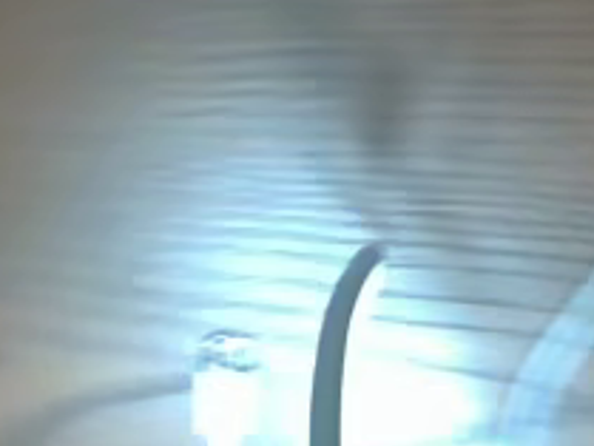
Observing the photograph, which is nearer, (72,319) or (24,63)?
(24,63)

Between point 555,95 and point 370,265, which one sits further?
point 370,265

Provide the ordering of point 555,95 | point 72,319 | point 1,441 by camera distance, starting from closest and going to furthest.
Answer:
1. point 555,95
2. point 72,319
3. point 1,441

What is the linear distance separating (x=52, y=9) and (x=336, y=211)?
3.76 inches

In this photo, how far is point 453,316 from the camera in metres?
0.263

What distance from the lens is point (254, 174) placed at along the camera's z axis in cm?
26.0

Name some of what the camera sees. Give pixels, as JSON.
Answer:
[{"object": "white cord", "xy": [328, 384]}]

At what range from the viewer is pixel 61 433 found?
305mm

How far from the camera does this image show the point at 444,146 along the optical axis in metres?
0.247

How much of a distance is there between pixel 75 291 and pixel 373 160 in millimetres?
102

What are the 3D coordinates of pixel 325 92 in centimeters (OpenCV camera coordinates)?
(0.8, -3.5, 24.8)

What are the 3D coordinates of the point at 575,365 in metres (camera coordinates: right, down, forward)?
(0.080, 0.041, 0.261)

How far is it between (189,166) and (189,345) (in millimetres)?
58

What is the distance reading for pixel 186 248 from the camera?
27.2 centimetres

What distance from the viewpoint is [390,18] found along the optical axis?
0.238 meters

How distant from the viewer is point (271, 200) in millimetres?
262

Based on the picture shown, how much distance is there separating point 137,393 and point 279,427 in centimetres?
4.7

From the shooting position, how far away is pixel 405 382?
0.273 m
